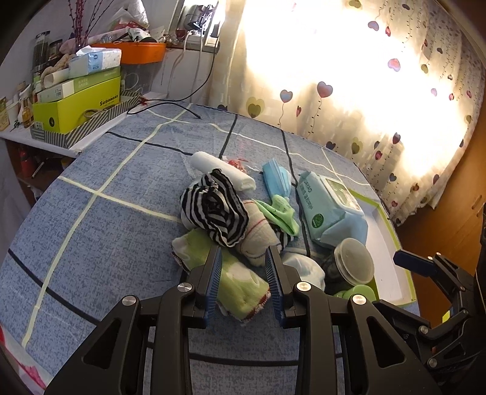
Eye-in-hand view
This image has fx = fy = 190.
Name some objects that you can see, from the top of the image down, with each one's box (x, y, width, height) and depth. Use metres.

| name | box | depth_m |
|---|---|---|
| white paper roll | [190, 152, 66, 39] | 0.271 |
| blue face mask | [263, 159, 28, 39] | 0.320 |
| black white striped cloth | [180, 169, 69, 78] | 0.198 |
| wet wipes package | [297, 171, 71, 76] | 0.257 |
| light green cloth | [253, 195, 46, 41] | 0.230 |
| black white striped cloth | [269, 222, 25, 28] | 0.229 |
| light green cloth | [172, 228, 98, 94] | 0.162 |
| clear plastic jar | [322, 238, 52, 57] | 0.195 |

